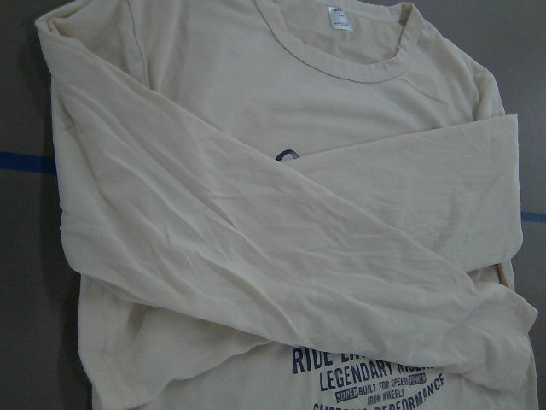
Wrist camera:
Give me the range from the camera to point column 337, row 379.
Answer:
28.9 cm
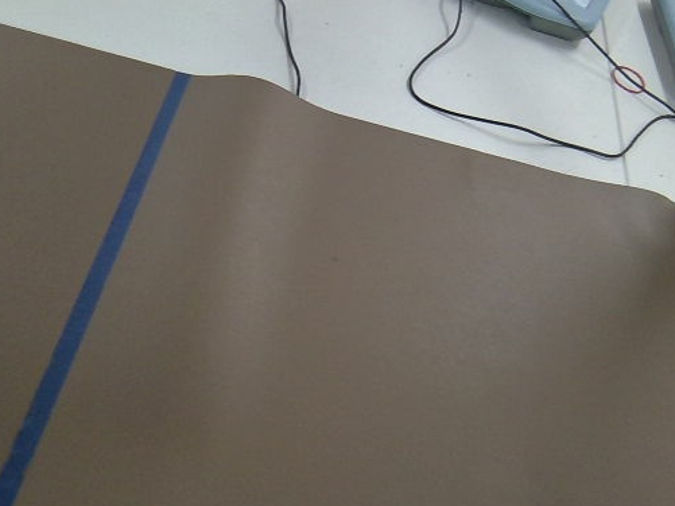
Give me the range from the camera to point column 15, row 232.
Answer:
33.2 cm
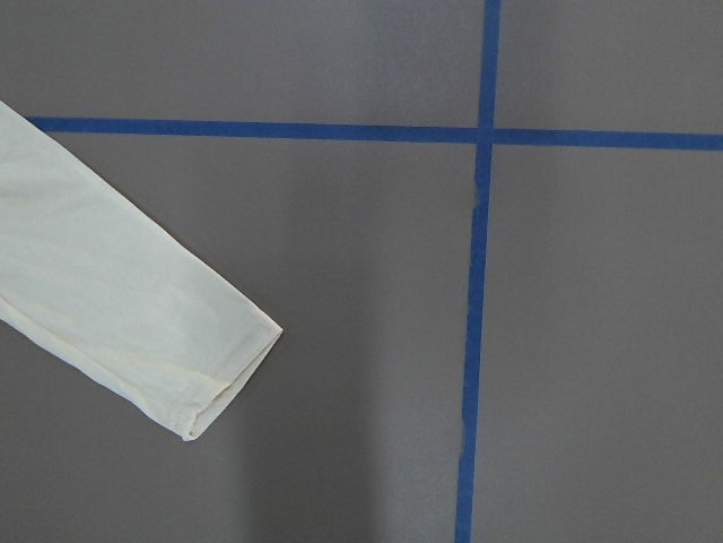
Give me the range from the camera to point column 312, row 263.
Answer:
34.2 cm
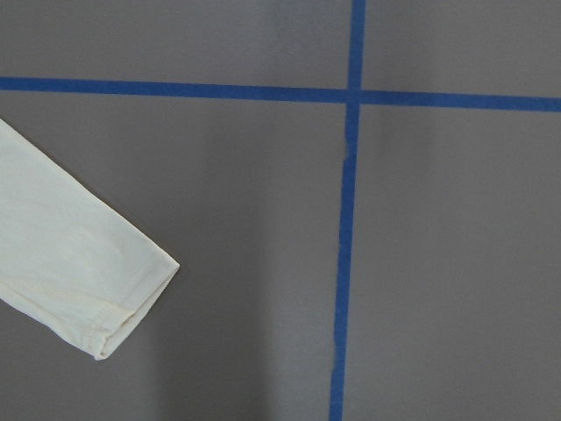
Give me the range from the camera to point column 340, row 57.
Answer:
29.4 cm
